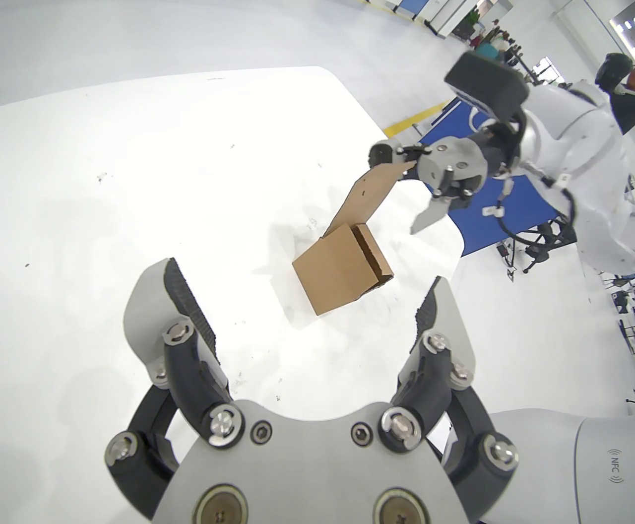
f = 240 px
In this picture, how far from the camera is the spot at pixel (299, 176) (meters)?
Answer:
I'd say 0.402 meters.
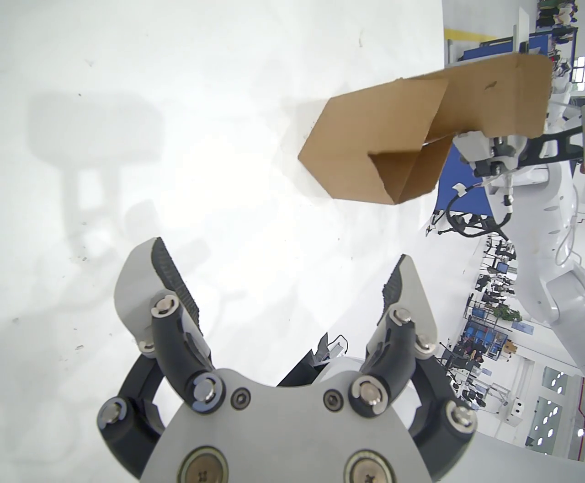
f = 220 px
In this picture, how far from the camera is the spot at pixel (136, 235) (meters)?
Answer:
I'd say 0.153 meters.
